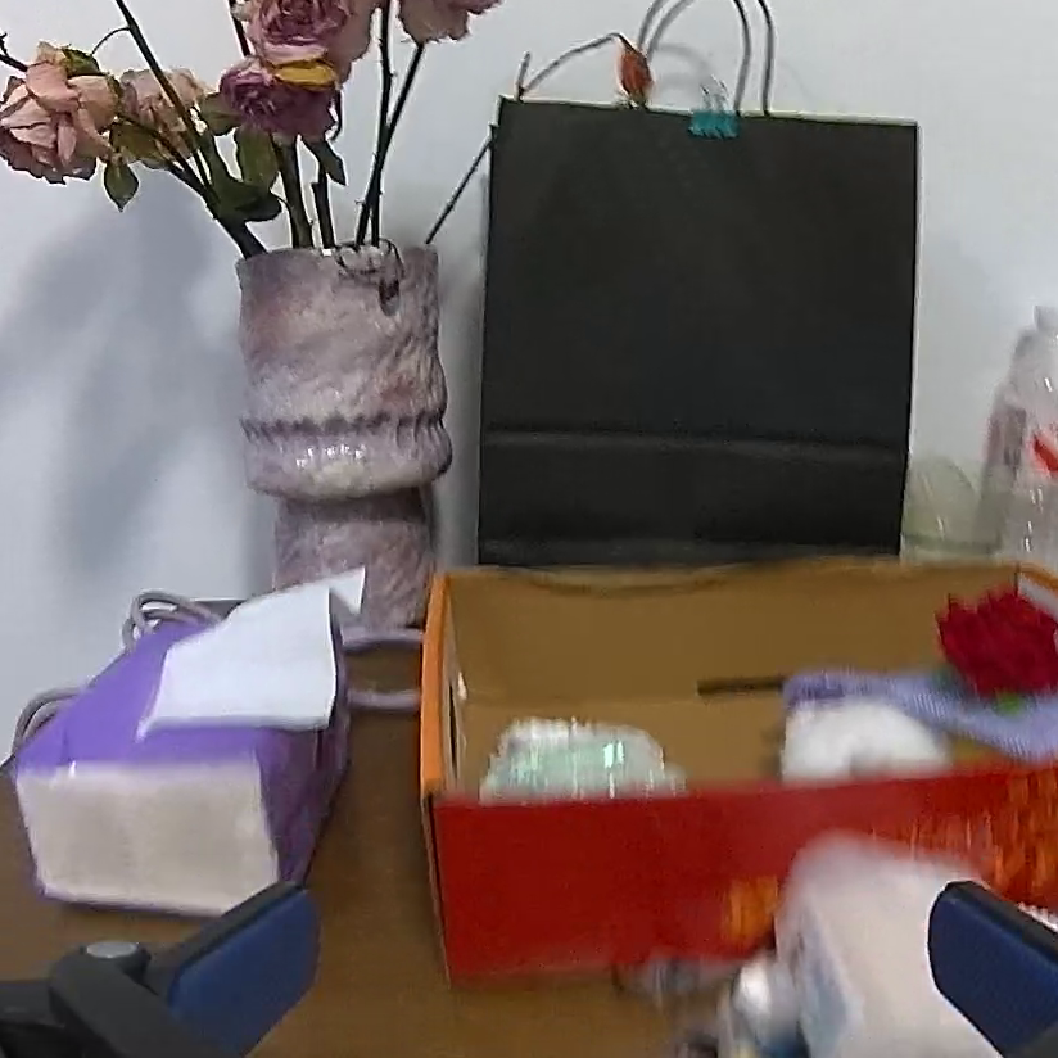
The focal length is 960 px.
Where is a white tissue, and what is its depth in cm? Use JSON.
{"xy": [835, 740], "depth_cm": 36.0}
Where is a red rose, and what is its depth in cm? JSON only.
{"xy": [1005, 646], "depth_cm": 35.2}
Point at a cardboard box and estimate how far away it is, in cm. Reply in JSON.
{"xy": [685, 658], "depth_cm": 50.5}
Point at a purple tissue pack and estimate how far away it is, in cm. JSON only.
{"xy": [185, 821], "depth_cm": 29.6}
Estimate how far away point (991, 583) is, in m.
0.519
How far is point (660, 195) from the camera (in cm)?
51.1
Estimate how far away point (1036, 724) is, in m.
0.337
